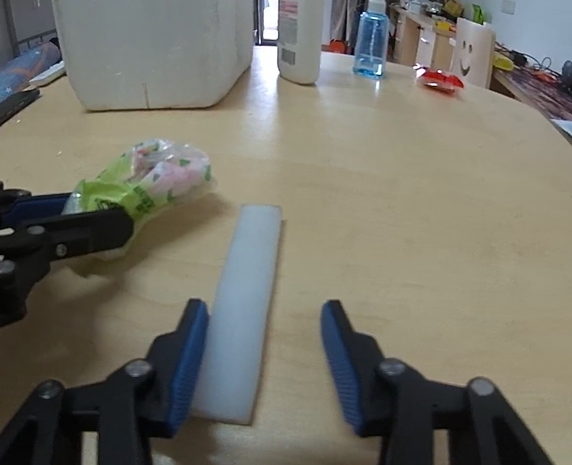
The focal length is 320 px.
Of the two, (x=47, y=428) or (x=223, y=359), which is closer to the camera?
(x=47, y=428)

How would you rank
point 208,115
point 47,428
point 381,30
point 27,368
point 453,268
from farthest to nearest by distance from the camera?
1. point 381,30
2. point 208,115
3. point 453,268
4. point 27,368
5. point 47,428

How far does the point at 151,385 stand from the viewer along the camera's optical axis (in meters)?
0.070

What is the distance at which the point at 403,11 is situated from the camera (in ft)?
6.322

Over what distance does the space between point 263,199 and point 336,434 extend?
0.130 meters

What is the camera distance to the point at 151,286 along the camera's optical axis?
0.446 ft

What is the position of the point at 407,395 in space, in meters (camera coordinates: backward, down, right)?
(-0.067, 0.040, 0.031)

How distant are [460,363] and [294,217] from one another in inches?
4.49

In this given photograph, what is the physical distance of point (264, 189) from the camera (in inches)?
7.46

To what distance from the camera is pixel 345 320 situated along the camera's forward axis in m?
0.103

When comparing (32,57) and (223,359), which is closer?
(223,359)

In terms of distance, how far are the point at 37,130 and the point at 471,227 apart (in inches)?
16.01

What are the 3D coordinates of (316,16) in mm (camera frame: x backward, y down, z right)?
(-265, -218, 35)

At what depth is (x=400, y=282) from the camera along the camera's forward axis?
146mm

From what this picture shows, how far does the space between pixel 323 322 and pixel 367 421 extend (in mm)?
52

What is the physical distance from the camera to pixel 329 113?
0.273 m

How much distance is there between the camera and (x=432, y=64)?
1.301 metres

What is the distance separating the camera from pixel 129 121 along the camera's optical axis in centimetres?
25.5

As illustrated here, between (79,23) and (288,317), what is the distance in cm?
30.6

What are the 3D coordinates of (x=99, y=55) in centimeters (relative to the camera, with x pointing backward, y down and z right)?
(-22.6, -16.7, -17.3)

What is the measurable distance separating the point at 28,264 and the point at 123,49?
23.3 cm

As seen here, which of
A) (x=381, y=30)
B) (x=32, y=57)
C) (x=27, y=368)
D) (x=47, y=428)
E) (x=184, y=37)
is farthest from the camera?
(x=32, y=57)
